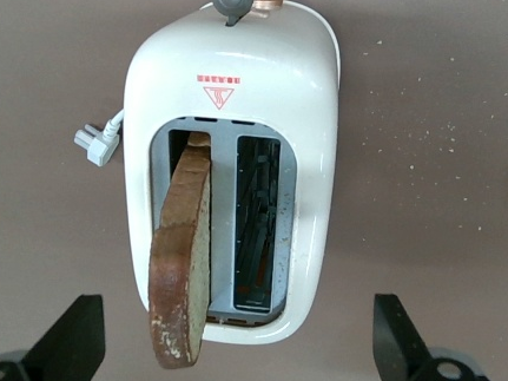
> What is the current distance between the fingertips and the bread slice in centimeters? Answer in JSON.
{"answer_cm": 6.7}
